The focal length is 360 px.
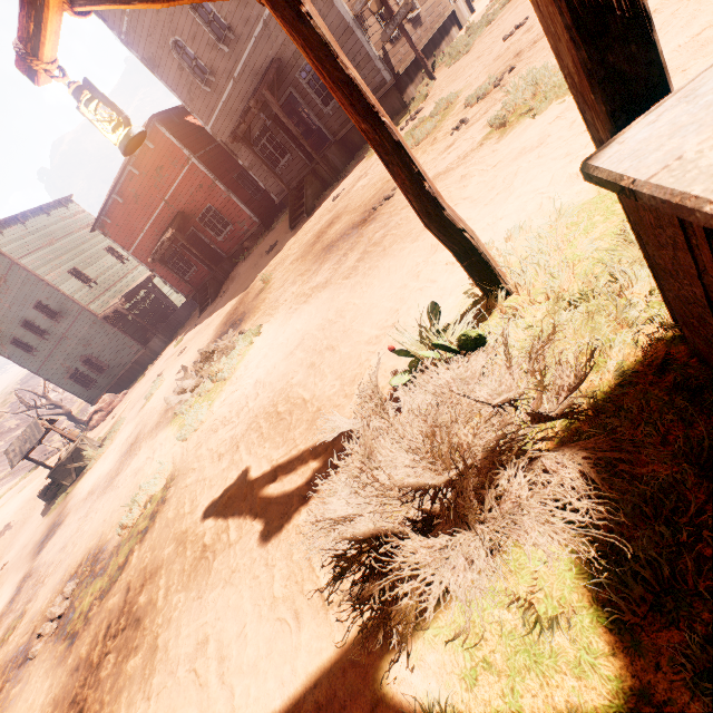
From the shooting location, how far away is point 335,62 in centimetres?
174

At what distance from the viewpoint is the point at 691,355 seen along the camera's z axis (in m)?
1.43

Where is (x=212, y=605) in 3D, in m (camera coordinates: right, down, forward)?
(-1.07, 1.85, 2.64)

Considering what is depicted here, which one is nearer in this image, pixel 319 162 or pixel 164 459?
pixel 164 459

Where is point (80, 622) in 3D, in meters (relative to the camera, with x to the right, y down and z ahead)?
(-3.26, 3.14, 4.21)

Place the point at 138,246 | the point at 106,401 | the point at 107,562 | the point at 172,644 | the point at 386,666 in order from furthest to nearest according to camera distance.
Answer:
the point at 106,401, the point at 138,246, the point at 107,562, the point at 172,644, the point at 386,666

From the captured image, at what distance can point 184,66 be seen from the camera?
14.0 metres

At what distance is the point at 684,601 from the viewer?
1.04 m

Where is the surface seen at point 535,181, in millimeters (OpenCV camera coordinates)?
(1614, -1584, 3219)

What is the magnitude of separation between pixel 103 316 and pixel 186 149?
1193cm

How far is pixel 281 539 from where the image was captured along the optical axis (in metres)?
2.55

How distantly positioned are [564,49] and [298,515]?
2.74 meters

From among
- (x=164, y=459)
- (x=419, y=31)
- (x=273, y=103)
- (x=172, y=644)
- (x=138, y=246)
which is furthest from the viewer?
(x=138, y=246)

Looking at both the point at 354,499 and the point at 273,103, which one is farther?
the point at 273,103

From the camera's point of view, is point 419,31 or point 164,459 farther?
point 419,31

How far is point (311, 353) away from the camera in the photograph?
4.45m

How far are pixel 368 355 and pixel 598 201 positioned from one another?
2085mm

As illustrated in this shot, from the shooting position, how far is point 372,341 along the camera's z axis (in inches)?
137

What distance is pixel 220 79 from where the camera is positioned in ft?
45.7

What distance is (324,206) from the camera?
38.7 ft

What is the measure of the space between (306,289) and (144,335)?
2215 cm

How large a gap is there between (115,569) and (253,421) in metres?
2.62

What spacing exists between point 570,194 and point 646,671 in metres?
2.81
